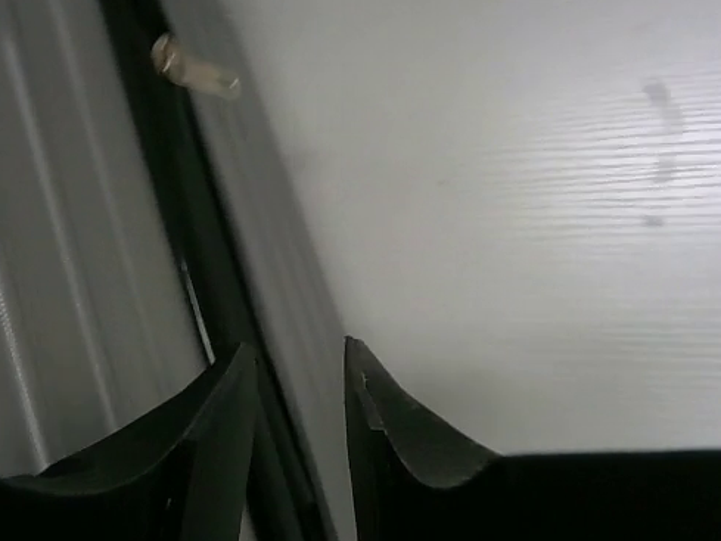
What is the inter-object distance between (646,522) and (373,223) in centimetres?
26.7

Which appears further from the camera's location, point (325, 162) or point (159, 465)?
point (325, 162)

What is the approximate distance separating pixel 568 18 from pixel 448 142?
0.240 feet

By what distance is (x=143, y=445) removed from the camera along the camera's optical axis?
8.0 cm

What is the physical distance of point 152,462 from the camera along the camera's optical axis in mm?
73

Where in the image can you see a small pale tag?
[195,67]

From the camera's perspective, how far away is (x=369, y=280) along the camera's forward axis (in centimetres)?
29.8

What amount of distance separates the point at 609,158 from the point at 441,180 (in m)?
0.073

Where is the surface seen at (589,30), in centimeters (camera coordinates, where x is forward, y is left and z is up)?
(26.1, -10.0, 10.5)

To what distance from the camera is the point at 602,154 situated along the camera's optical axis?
25.9cm

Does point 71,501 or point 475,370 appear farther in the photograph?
point 475,370

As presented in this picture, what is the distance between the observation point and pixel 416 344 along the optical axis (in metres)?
0.289

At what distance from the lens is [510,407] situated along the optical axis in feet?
0.897

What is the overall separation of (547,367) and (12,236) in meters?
0.219

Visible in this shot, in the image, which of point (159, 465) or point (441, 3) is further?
point (441, 3)

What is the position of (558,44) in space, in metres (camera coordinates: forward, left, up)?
(0.266, -0.088, 0.100)

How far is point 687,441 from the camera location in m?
0.247

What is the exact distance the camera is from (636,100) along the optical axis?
0.255 metres
